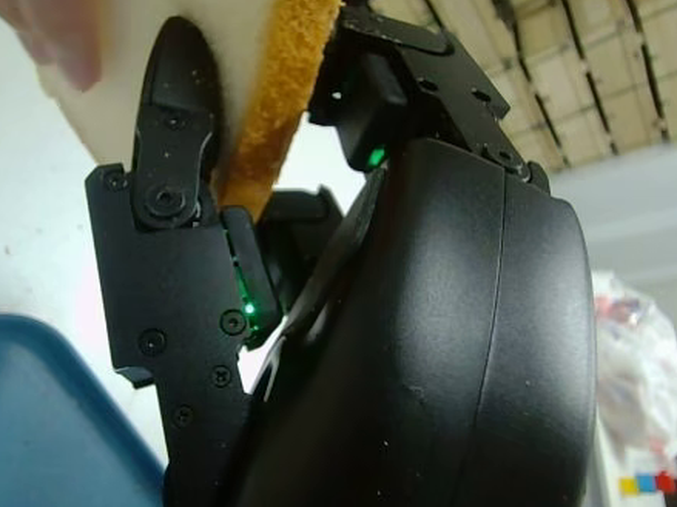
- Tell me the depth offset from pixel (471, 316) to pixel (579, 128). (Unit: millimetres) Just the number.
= 3427
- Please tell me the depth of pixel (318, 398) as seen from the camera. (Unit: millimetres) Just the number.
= 61
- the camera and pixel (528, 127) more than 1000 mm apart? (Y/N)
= Y.
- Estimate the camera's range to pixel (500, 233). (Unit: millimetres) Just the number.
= 75
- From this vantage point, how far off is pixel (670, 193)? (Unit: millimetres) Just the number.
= 3751
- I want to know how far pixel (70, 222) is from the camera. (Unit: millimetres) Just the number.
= 223
